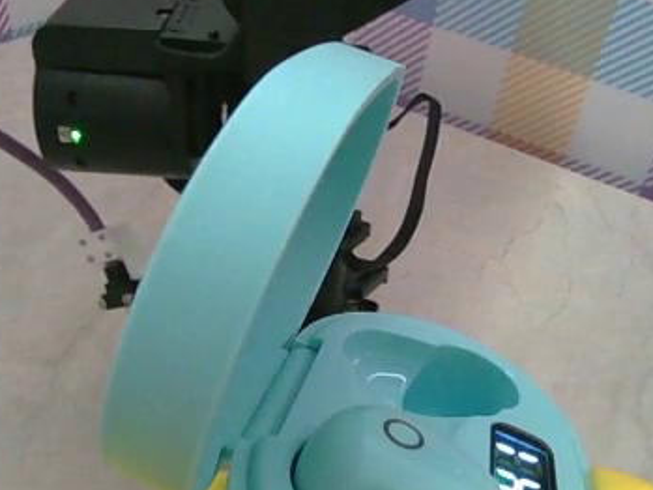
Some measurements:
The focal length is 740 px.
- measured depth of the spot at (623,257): 59.5 cm.
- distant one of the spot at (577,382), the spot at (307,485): The spot at (577,382).
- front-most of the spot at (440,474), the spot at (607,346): The spot at (440,474).
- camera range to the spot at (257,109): 6.6 cm.
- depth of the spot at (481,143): 72.6 cm.
